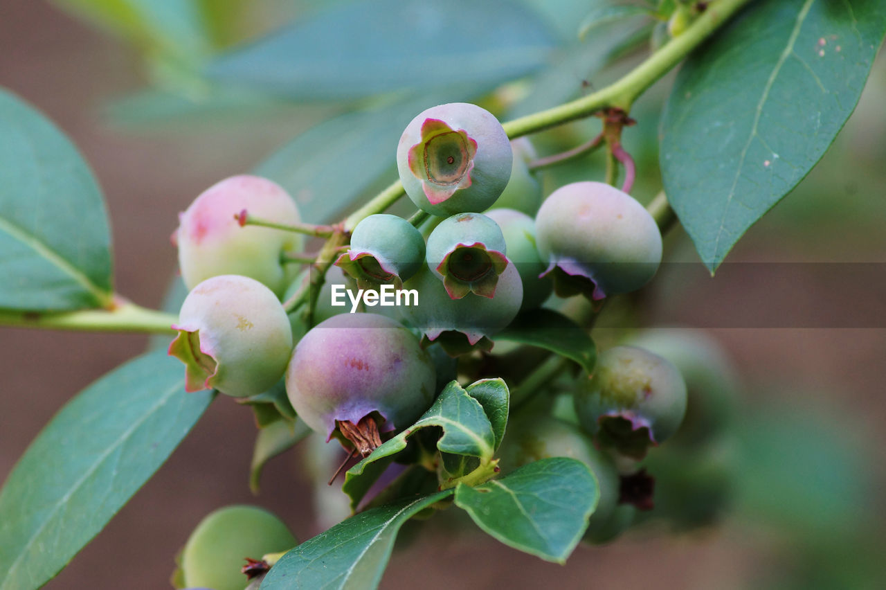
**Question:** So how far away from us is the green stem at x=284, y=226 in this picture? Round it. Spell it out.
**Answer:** Four inches

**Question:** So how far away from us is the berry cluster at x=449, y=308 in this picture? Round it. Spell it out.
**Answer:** Four inches

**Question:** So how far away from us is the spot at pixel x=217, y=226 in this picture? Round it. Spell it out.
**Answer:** Four inches

